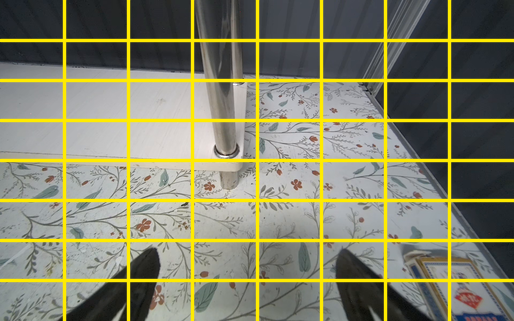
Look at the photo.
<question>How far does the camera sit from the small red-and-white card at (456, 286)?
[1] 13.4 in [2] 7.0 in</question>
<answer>2</answer>
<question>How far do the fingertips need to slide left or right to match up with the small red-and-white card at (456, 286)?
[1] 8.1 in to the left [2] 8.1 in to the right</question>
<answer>2</answer>
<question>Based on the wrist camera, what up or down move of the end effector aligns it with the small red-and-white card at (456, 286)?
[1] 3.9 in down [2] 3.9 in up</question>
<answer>1</answer>
